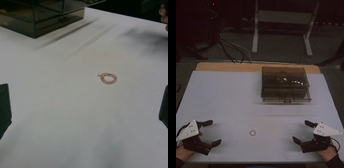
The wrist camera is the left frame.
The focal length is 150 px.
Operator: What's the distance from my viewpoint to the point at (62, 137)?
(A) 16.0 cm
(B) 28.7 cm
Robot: (A)
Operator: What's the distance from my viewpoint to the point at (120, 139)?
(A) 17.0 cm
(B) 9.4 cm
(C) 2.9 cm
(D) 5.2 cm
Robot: (A)
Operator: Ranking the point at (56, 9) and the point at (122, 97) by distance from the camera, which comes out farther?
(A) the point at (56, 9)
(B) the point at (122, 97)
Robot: (A)
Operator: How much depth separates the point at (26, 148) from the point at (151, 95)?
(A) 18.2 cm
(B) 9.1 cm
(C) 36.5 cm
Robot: (B)
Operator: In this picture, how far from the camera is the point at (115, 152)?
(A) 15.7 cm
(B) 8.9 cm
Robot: (A)
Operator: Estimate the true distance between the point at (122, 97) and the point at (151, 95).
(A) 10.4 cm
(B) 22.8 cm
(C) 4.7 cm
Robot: (C)
